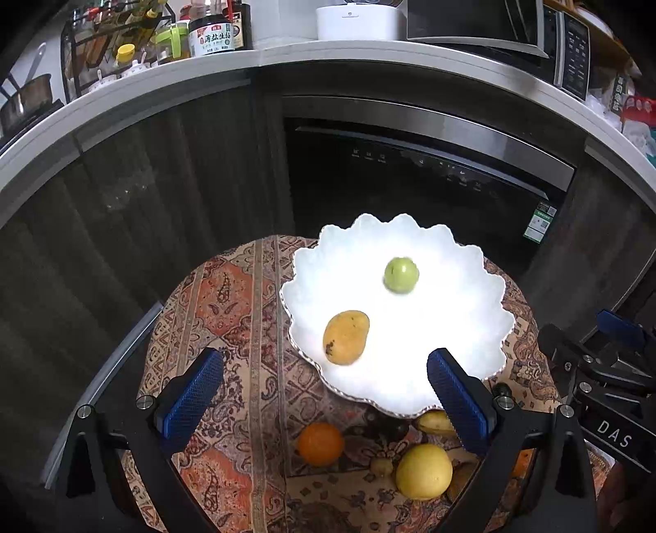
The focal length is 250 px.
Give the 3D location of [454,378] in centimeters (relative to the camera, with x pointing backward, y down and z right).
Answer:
(-8.1, 3.8, 4.9)

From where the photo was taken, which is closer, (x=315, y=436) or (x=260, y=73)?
(x=315, y=436)

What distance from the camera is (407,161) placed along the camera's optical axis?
1.358 feet

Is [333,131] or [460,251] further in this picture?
[333,131]

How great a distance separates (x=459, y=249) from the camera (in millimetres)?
331

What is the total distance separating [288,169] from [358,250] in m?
0.325

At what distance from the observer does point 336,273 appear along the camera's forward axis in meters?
0.345

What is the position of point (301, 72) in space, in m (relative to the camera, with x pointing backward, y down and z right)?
(-0.366, -0.400, -0.046)

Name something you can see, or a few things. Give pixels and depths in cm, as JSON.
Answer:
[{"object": "small green fruit", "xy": [401, 275], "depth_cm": 32.0}, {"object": "small round table", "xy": [230, 311], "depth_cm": 33.9}, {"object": "yellow round fruit", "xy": [424, 472], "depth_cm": 16.0}, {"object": "yellow mango", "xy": [345, 336], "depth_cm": 26.4}, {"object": "white scalloped plate", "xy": [450, 327], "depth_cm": 30.2}]

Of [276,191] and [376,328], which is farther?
[276,191]

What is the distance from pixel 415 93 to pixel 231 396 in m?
0.519

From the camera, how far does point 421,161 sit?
40.0 centimetres

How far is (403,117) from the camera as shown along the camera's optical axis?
35.6cm

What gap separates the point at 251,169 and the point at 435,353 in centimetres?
54.6

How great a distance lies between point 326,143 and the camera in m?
0.465

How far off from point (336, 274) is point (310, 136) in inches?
12.66

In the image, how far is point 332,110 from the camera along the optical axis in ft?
1.332

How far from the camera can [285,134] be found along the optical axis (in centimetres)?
49.0
